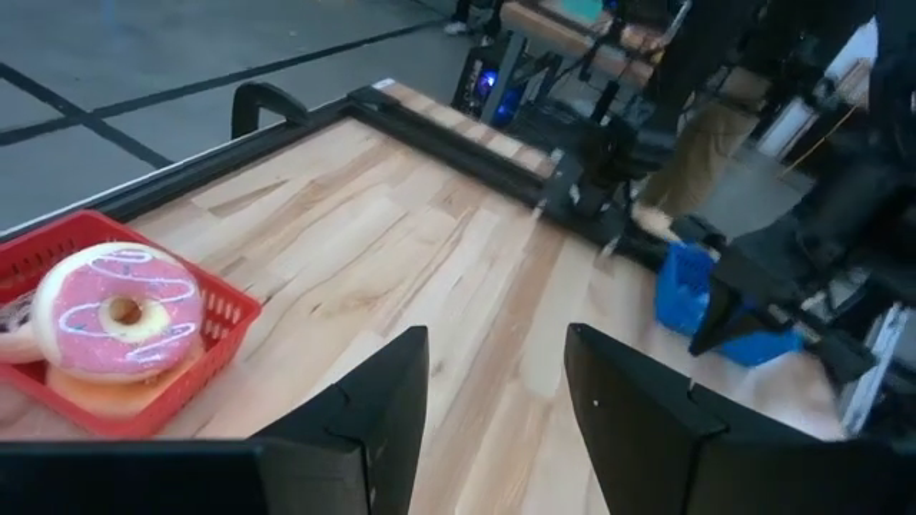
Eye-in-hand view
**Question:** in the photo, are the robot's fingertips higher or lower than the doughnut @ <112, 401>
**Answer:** Higher.

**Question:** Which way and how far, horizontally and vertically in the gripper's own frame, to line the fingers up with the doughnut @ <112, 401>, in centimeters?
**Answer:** 20.8 centimeters left, 10.7 centimeters down.

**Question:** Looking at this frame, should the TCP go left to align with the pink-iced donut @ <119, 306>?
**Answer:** Yes.

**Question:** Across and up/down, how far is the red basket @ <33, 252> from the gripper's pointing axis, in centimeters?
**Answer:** 29.1 centimeters left, 4.1 centimeters down.

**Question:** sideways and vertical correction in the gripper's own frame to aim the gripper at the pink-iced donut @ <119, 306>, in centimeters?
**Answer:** 20.7 centimeters left, 5.9 centimeters down.

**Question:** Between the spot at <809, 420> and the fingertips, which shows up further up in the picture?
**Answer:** The fingertips.

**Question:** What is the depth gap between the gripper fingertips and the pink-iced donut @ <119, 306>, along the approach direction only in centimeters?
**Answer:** 14.1 centimeters.

